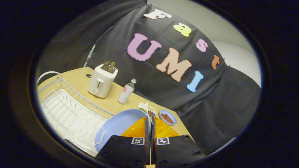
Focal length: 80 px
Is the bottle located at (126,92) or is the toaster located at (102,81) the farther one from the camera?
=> The bottle
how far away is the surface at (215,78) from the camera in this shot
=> Approx. 0.814 m
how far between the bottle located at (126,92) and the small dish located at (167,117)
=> Approx. 0.398 m
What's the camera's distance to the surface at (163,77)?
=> Approx. 0.766 m
